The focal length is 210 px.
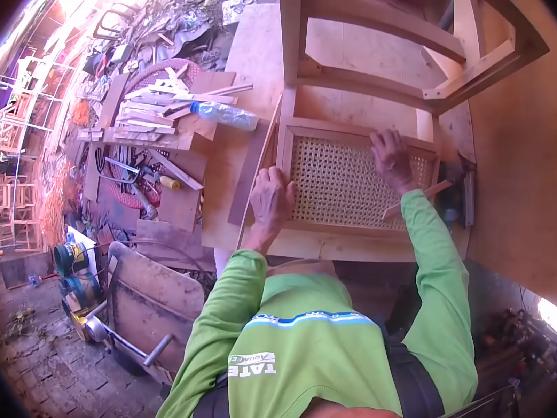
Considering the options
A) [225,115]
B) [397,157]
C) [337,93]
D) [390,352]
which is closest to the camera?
[390,352]

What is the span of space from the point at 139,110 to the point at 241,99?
1.260 feet

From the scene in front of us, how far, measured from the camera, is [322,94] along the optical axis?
60.1 centimetres

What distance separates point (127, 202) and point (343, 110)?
825mm

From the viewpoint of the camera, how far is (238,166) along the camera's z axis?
23.88 inches

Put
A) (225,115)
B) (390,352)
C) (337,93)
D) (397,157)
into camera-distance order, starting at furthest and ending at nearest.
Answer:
(337,93)
(225,115)
(397,157)
(390,352)

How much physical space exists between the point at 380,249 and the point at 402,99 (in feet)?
1.496

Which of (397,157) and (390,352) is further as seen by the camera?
(397,157)

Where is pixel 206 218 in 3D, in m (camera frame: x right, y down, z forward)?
(-0.222, 0.029, 0.632)

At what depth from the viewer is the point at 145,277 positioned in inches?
48.36

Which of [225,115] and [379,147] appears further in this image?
[225,115]

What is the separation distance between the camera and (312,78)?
46.3 centimetres

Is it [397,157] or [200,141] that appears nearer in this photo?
[397,157]

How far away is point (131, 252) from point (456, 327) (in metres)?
1.695

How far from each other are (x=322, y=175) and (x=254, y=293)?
33.2cm

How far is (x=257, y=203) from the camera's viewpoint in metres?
0.483

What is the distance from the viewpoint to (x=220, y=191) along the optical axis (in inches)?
24.16

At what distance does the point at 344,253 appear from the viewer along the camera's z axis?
2.009 feet

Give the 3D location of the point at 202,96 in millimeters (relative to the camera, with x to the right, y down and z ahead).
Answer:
(-230, -336, 552)

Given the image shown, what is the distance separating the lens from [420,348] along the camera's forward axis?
199mm

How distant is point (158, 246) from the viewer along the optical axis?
1237 mm

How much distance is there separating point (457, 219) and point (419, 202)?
1.147ft

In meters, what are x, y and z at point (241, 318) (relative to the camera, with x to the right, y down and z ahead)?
(-0.073, 0.209, 0.367)
